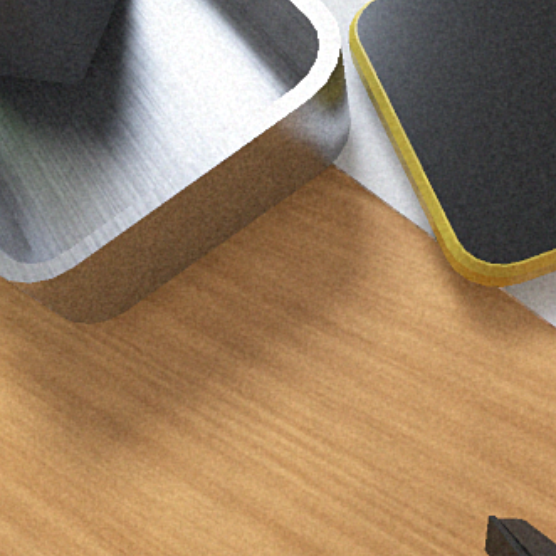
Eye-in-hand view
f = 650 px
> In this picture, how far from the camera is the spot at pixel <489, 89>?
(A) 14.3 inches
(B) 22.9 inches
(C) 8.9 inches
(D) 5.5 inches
(D) 5.5 inches
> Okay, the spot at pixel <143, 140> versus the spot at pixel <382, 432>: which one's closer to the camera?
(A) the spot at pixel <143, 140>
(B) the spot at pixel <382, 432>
(B) the spot at pixel <382, 432>
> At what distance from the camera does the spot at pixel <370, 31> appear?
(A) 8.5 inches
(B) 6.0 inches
(B) 6.0 inches
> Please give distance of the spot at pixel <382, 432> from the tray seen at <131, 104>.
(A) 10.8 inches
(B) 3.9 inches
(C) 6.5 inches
(B) 3.9 inches
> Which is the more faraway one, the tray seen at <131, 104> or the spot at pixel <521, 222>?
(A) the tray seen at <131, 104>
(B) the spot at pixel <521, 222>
(A) the tray seen at <131, 104>
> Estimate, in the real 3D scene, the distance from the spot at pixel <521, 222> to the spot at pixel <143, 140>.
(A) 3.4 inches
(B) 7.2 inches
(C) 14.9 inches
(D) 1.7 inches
(A) 3.4 inches
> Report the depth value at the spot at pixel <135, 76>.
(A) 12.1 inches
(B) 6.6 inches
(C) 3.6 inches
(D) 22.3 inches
(B) 6.6 inches
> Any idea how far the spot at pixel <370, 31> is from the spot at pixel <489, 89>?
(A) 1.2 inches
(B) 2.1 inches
(A) 1.2 inches
